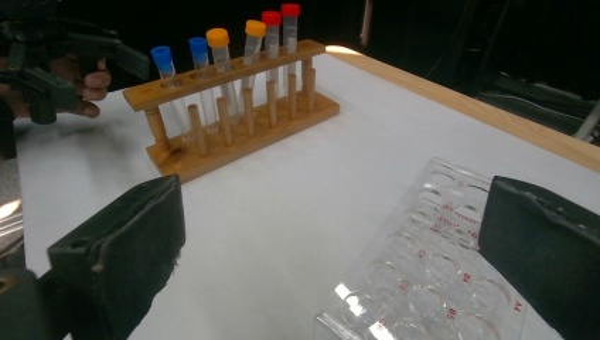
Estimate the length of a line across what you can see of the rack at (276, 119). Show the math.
True span ~ 19.5 cm
Opposite edges: (153, 135), (316, 91)
Apparent span = sqrt((316 - 153)**2 + (135 - 91)**2) = 169 px
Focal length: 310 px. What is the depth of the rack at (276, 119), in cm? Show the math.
Depth = focal length * true span / apparent span = 310 * 19.5 / 169 = 35.8 cm
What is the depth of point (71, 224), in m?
0.280
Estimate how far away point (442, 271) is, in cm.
16.5
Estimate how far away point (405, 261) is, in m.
0.170
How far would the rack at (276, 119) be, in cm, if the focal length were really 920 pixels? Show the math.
Depth = focal length * true span / apparent span = 920 * 19.5 / 169 = 106.2 cm
